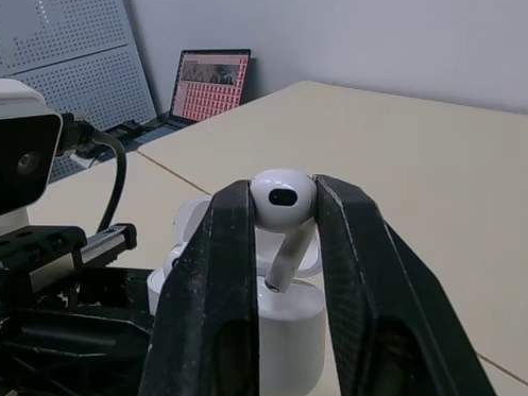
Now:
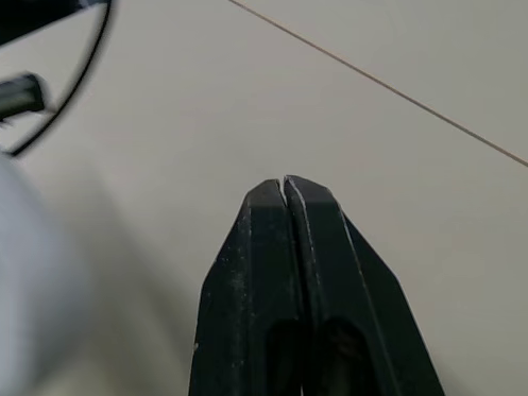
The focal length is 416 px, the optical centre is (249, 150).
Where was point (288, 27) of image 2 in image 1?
hidden
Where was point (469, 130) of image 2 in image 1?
hidden
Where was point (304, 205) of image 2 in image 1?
on the gripper
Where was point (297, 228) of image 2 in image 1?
on the gripper
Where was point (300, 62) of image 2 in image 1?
hidden
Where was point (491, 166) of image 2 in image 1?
hidden
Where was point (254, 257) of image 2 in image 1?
on the gripper
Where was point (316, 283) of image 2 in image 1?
on the gripper
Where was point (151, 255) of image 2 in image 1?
out of view
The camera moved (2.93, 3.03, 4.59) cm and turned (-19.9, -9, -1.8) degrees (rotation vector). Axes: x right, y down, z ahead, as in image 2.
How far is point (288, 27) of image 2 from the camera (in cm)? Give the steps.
Match in image 1: hidden, so can't triangulate
Estimated depth ≈ 39.4 cm
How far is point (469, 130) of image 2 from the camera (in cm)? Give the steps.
Match in image 1: hidden, so can't triangulate
Estimated depth ≈ 24.8 cm
